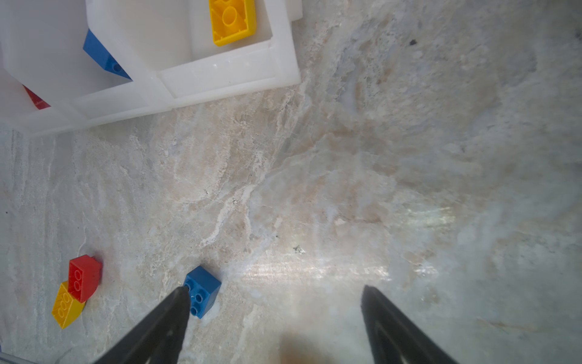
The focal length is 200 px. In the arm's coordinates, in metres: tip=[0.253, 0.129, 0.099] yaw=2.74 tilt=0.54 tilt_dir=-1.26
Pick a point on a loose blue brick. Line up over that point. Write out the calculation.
Loose blue brick: pixel (201, 290)
Going straight down, the gripper lands at: (311, 237)
Offset right in the image ≈ -0.104 m
Offset up in the image ≈ -0.055 m
Image right, in the arm's axes = (cos(yaw), sin(yaw)) = (cos(2.74), sin(2.74)) = (-0.920, 0.391)
Image up, in the arm's axes = (-sin(yaw), cos(yaw)) = (-0.391, -0.920)
Move = offset right * image right + offset up * image up = -0.104 * (-0.920, 0.391) + (-0.055) * (-0.391, -0.920) = (0.117, 0.010) m
New position = tip + move = (0.253, 0.129) + (0.117, 0.010) = (0.370, 0.139) m
Distance to move = sqrt(0.117^2 + 0.010^2) = 0.117 m
Lined up before moving (within 0.02 m)? 0.117 >= 0.02, so no
